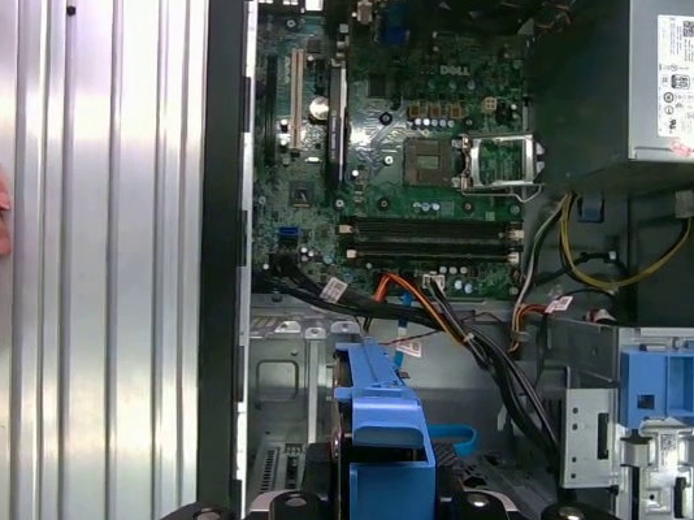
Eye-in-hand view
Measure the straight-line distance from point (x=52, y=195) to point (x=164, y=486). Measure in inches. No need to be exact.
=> Roughly 11 inches.
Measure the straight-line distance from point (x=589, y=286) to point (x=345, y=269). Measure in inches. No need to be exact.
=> Roughly 8 inches.
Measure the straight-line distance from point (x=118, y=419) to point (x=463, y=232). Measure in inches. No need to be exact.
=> Roughly 13 inches.
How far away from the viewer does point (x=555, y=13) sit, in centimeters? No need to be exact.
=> Roughly 41 centimeters.
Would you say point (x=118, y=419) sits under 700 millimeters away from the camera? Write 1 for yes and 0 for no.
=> 1
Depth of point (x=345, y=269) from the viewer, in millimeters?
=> Roughly 446 millimeters.
